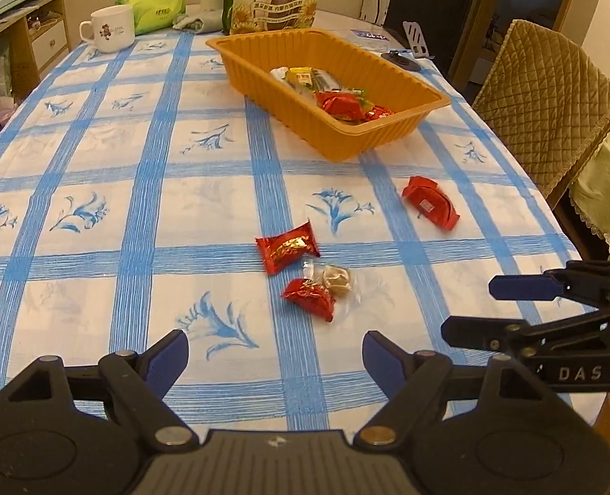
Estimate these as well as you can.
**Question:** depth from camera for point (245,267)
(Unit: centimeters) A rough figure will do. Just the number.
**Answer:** 27

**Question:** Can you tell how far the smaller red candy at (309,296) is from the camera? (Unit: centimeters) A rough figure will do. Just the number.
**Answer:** 24

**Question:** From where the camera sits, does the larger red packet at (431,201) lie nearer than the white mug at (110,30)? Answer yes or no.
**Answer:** Yes.

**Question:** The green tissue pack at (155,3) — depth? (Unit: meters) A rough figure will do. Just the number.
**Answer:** 0.56

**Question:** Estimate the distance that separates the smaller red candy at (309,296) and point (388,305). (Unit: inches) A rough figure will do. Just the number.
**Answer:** 3

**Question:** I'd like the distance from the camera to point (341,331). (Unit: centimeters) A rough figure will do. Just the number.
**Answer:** 25

